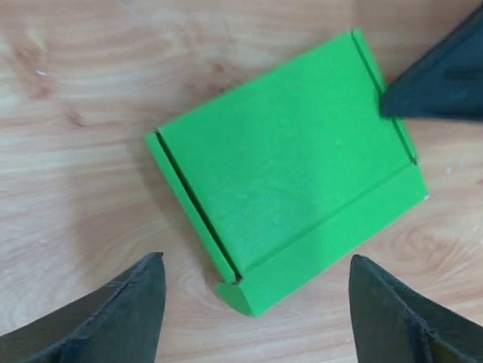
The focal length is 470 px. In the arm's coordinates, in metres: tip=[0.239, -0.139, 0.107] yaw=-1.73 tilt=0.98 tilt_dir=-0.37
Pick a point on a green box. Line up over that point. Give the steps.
Green box: at (291, 169)
Where the gripper would land: (208, 252)
Error right in the image ≈ 0.040 m
Error up in the image ≈ 0.041 m
Image right, in the arm's axes = (cos(yaw), sin(yaw)) = (cos(-1.73), sin(-1.73)) = (-0.159, -0.987)
Image up, in the arm's axes = (-sin(yaw), cos(yaw)) = (0.987, -0.159)
Move = error right × image right + error up × image up = 0.040 × (-0.159, -0.987) + 0.041 × (0.987, -0.159) = (0.034, -0.046) m
Target = tip + move = (0.239, -0.139) + (0.034, -0.046) = (0.273, -0.185) m
Distance to move = √(0.034² + (-0.046)²) = 0.057 m
Lined up to begin with (within 0.02 m)? 0.057 ≥ 0.02, so no
